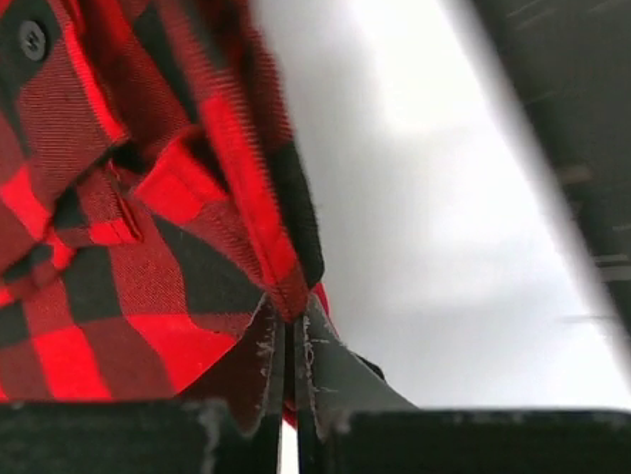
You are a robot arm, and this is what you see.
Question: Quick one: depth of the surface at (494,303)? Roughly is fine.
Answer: About 17 cm.

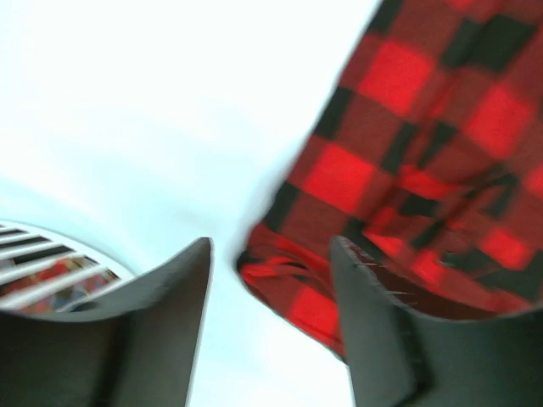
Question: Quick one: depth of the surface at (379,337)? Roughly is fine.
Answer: About 8 cm.

